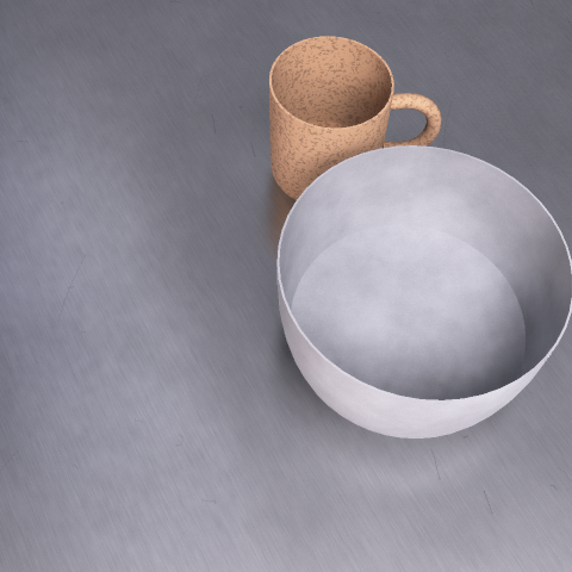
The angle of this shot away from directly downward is 30 deg.
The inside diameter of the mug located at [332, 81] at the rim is 76 mm.
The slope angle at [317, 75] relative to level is 89 deg.
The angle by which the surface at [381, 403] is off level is 89 deg.
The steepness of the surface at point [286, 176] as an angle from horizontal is 88 deg.
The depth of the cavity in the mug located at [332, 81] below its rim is 80 mm.
